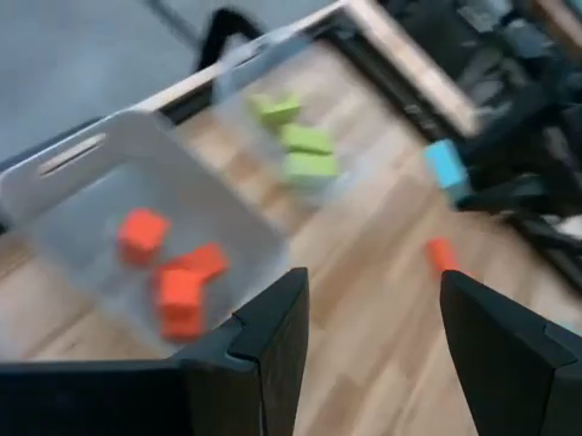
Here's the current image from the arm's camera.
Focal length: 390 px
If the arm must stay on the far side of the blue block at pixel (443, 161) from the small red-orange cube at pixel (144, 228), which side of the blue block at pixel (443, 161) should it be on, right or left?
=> Right.
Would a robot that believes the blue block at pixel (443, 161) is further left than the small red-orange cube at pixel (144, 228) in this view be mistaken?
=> Yes.
